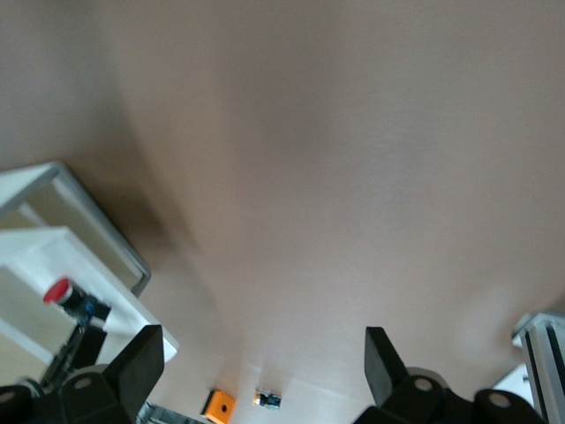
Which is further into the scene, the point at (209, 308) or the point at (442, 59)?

the point at (209, 308)

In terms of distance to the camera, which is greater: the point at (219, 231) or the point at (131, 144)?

the point at (219, 231)

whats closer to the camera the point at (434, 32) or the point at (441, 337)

the point at (434, 32)

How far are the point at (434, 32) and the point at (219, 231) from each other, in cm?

39 cm

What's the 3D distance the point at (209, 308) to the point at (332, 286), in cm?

31 cm

